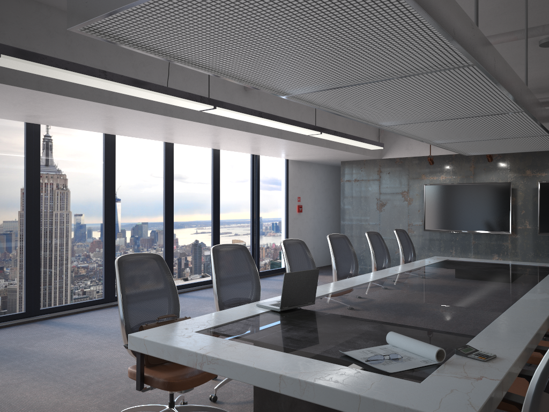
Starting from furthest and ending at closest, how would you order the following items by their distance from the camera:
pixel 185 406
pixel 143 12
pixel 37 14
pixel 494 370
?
pixel 37 14, pixel 185 406, pixel 494 370, pixel 143 12

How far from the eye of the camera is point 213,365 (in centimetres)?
236

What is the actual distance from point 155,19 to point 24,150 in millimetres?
4872

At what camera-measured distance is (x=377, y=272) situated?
5.42 m

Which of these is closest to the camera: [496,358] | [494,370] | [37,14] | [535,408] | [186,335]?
[535,408]

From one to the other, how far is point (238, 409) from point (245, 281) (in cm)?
104

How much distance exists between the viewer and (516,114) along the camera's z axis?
421cm

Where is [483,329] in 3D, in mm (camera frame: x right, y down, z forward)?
(1272, 751, 2888)

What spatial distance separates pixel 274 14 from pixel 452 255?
8390mm

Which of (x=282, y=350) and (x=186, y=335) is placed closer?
(x=282, y=350)

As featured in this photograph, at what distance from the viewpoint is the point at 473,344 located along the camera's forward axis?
2573 millimetres

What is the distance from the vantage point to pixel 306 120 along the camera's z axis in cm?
791

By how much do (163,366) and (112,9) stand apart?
2.18m

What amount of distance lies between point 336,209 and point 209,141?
18.4 ft

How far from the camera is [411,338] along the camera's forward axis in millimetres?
2446

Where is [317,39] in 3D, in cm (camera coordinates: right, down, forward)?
(21, -82, 233)

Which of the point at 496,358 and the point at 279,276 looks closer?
the point at 496,358

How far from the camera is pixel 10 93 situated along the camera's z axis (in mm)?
4416

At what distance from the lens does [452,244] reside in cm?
943

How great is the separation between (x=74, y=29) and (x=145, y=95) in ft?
6.49

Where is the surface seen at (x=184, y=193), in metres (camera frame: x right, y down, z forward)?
(-1.58, -0.21, 8.35)

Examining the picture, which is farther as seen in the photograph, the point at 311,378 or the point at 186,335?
the point at 186,335

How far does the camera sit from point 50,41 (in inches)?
173
